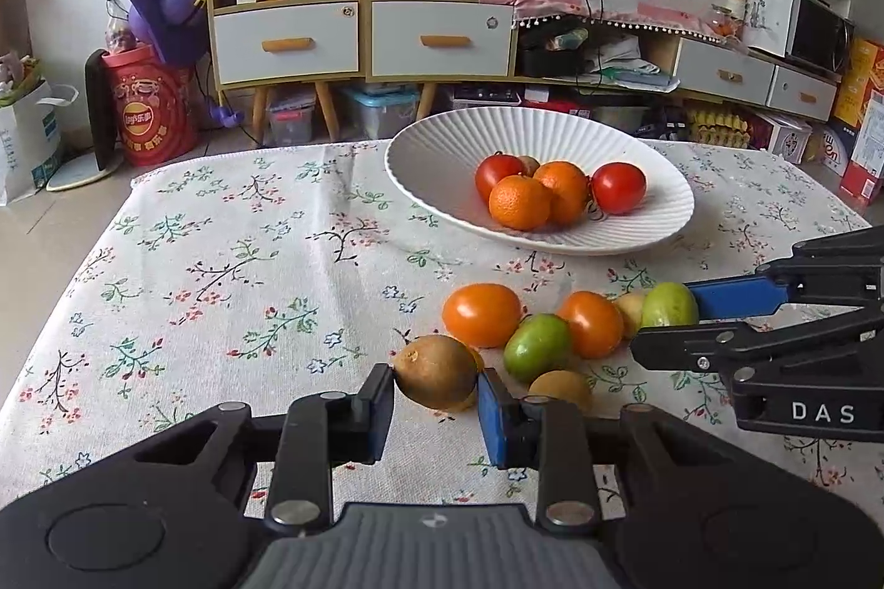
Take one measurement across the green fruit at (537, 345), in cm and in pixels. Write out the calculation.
Physical span ≈ 3.2 cm
Edge pixels: (504, 362), (569, 330)
Apparent span = √((569 - 504)² + (362 - 330)²) = 72 px
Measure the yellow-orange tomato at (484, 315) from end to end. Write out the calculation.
Physical span ≈ 3.7 cm
Edge pixels: (442, 315), (521, 315)
Apparent span = 521 - 442 = 79 px
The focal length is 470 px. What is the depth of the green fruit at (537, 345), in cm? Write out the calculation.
Depth = focal length × physical span / apparent span = 470 × 3.2 / 72 = 20.9 cm
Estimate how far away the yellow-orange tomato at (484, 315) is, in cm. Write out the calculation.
Depth = focal length × physical span / apparent span = 470 × 3.7 / 79 = 22.0 cm
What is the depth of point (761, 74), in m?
1.207
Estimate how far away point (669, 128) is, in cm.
125.0
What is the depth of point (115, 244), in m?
0.282
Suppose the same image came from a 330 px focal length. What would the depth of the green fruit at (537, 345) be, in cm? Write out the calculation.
Depth = focal length × physical span / apparent span = 330 × 3.2 / 72 = 14.7 cm
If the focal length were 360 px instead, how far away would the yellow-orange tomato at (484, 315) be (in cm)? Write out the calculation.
Depth = focal length × physical span / apparent span = 360 × 3.7 / 79 = 16.9 cm
